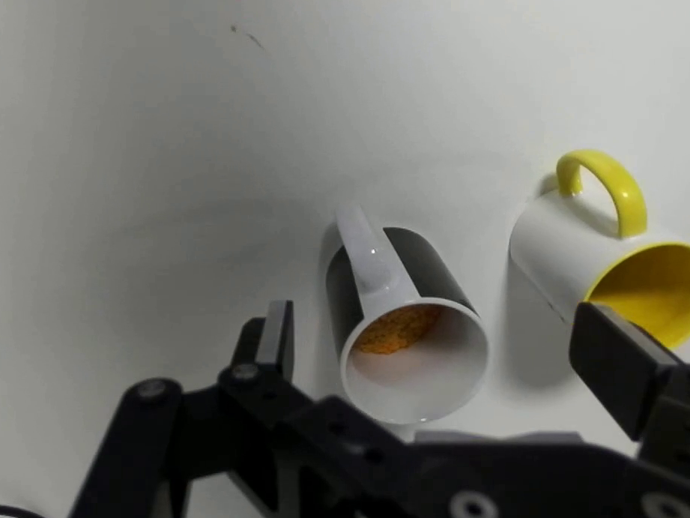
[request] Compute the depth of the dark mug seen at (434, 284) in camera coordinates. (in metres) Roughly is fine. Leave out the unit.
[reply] 0.29
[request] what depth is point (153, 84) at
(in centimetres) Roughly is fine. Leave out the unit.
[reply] 30
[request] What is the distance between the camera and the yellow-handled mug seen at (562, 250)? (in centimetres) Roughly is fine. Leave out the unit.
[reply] 32
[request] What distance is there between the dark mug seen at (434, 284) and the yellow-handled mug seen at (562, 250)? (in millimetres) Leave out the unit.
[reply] 92
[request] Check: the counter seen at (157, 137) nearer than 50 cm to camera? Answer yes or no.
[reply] Yes.
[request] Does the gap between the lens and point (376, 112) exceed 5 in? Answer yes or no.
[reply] Yes.
